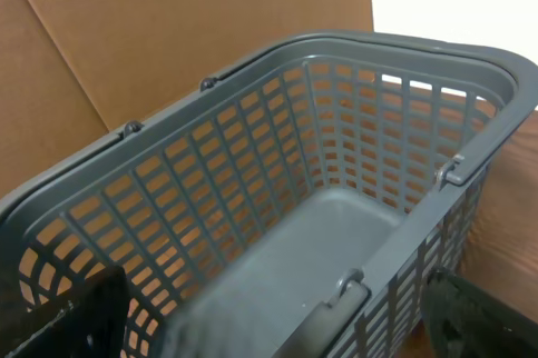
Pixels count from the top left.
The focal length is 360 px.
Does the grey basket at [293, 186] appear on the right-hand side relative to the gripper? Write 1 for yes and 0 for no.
1
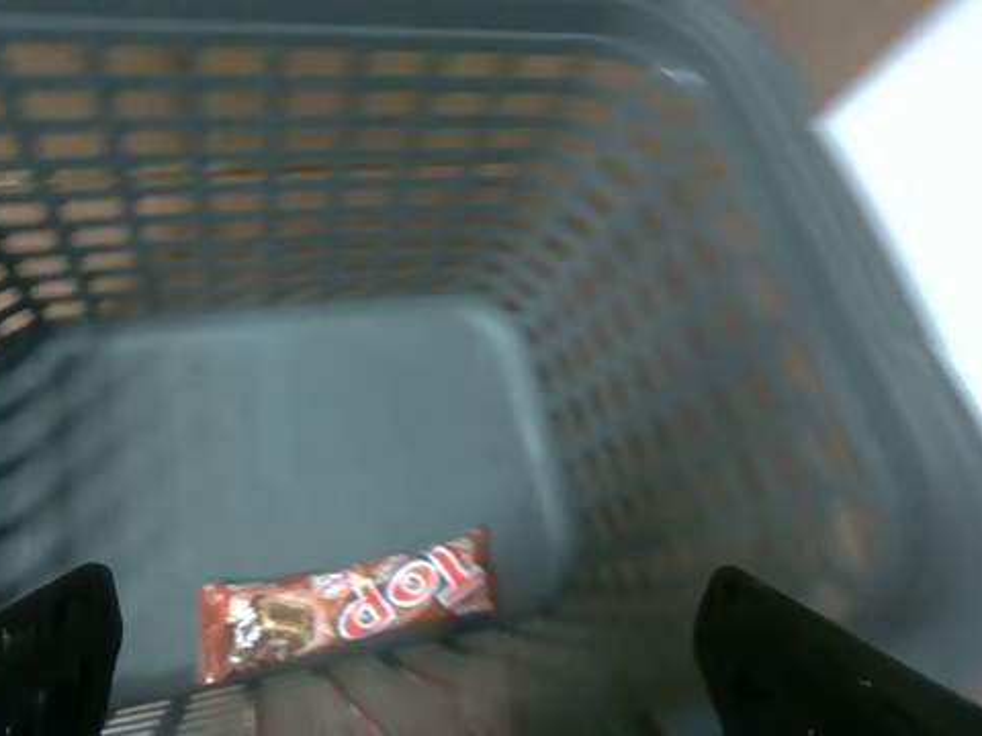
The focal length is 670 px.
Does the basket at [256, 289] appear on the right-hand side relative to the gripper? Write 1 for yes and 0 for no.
0
